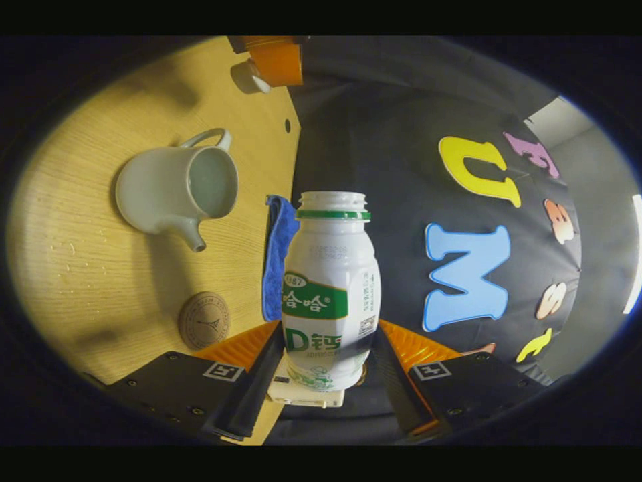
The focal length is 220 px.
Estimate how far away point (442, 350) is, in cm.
9.5
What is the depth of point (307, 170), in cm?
56.4
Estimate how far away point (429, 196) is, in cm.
50.3
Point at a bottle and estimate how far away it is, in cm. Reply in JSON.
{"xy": [330, 294], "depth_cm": 10.2}
